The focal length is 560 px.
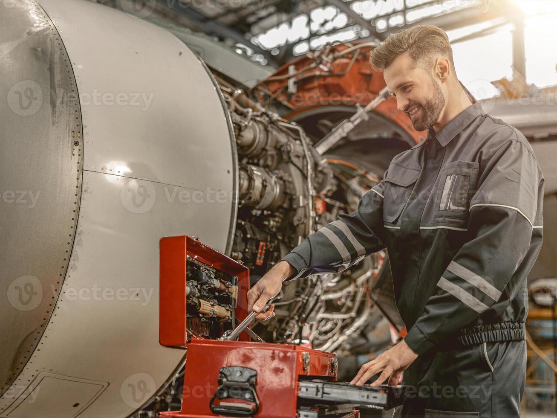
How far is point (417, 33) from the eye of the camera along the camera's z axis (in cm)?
204

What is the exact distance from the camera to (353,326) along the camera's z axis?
5224 mm

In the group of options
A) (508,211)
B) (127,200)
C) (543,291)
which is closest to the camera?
(508,211)

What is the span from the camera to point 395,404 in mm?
1829

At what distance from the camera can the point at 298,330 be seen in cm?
421

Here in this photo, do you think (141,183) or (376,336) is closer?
(141,183)

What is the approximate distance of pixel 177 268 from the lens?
2023 millimetres

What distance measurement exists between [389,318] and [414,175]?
7.60 ft

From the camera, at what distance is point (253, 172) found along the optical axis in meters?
3.60

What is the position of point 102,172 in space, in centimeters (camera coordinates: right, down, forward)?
(-78, -16, 248)

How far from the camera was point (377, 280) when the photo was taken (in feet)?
14.7

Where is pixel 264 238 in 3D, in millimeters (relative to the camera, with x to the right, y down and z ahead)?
(-93, 200, 3838)

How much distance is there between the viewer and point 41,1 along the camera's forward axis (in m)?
2.69

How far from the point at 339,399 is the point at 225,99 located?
8.20 ft

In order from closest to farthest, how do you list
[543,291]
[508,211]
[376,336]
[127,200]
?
[508,211], [127,200], [376,336], [543,291]

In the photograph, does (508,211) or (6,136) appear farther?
(6,136)

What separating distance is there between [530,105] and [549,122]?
185 mm

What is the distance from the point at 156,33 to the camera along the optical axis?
3159 mm

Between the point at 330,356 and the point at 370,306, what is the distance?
307 centimetres

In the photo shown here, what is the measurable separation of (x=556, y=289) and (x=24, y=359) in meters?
12.1

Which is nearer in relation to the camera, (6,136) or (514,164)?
(514,164)

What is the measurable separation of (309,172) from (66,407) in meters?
2.25

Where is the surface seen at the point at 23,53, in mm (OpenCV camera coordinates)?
(-1122, -686, 2475)
